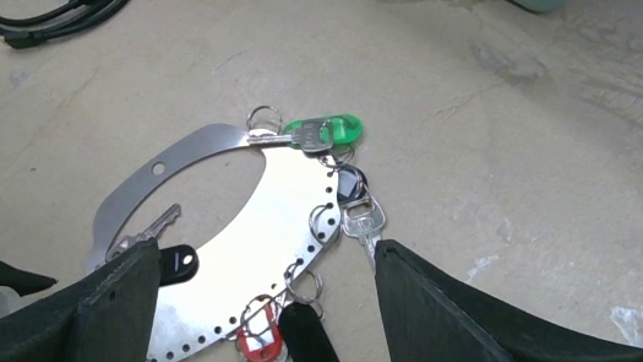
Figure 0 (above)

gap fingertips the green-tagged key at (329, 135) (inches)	7.3
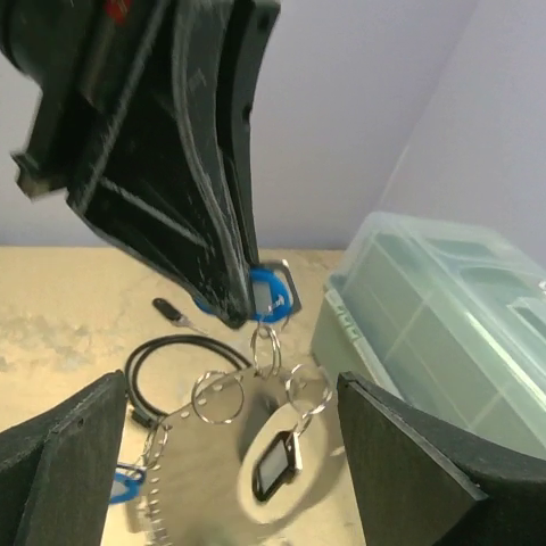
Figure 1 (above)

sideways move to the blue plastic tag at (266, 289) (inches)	right: 0.5
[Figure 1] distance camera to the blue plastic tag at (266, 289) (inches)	7.7
